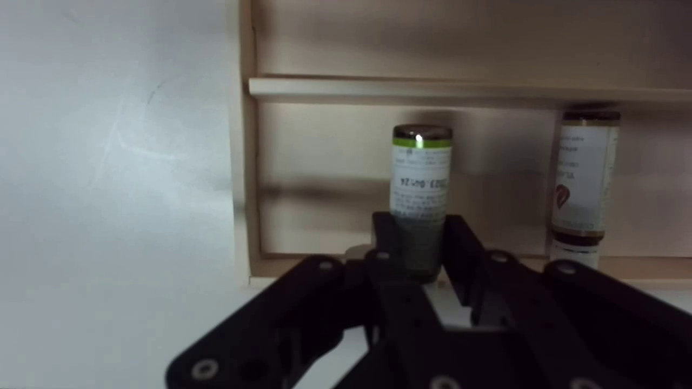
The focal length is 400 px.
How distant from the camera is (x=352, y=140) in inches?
7.75

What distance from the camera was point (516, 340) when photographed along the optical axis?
3.56 inches

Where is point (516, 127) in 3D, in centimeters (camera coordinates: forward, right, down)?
(20.0, 8.4, -3.5)

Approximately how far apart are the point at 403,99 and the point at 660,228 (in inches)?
6.24

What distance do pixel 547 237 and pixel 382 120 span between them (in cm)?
10.9

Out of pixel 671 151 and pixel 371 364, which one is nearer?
pixel 371 364

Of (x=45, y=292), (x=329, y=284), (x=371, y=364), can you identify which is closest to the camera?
(x=371, y=364)

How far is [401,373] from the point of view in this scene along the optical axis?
7.6cm

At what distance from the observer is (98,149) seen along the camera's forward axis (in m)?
0.192

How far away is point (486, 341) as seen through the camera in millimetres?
93

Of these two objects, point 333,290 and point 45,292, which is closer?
point 333,290

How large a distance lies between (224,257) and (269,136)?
2.70 inches

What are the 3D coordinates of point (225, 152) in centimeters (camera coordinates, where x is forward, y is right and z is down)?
(19.7, -6.1, -2.2)

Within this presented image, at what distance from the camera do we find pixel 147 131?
19.2 cm

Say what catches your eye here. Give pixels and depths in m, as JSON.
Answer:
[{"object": "green-banded vial", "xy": [421, 167], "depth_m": 0.153}, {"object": "divider", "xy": [432, 93], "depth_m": 0.183}]

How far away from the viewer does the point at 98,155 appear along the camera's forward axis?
0.632ft

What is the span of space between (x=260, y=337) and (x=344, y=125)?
0.126 metres

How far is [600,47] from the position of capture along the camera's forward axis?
0.640 feet
